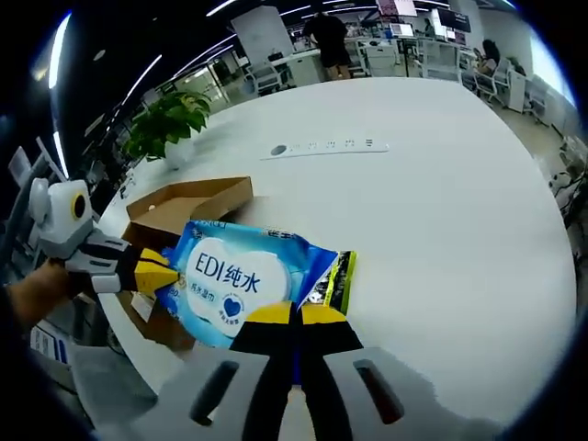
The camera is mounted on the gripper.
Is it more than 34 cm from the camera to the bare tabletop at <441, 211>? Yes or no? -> no
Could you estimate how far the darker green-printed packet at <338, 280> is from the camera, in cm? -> 21.6 cm
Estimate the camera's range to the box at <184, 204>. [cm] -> 38.4 cm
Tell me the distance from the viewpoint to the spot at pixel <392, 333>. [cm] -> 16.0 cm
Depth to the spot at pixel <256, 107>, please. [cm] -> 78.0 cm
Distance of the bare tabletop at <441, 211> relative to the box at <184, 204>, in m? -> 0.486 m
